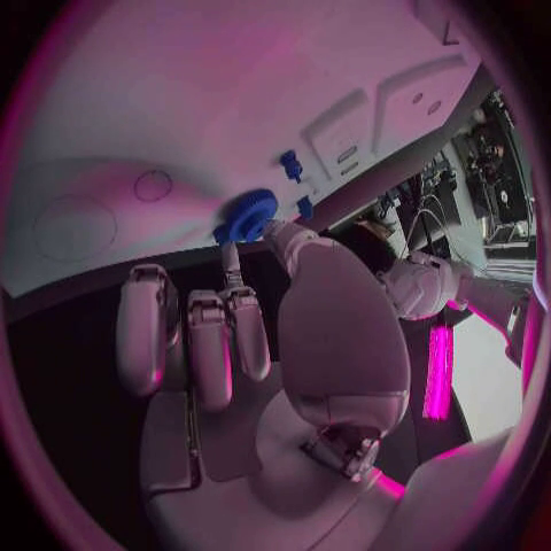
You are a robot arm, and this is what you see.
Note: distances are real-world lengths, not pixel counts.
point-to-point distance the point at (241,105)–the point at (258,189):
86 millimetres
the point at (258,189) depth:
145 millimetres
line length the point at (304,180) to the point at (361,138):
74 millimetres
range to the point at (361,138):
113 millimetres
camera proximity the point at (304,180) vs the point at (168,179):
The point at (168,179)
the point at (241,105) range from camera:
58 millimetres
